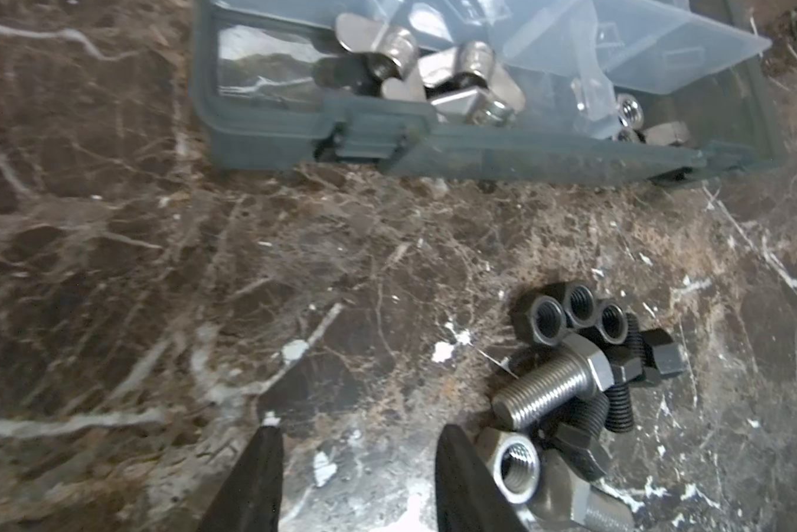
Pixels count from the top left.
Prompt: Of the two sideways gaps around the screws seen at (556, 392), is the gap to the left border the smaller one?
[A] no
[B] yes
Response: A

Prompt: After turning this image 90 degrees to the left, is the screws seen at (556, 392) in the bottom or top half?
[A] top
[B] bottom
Response: A

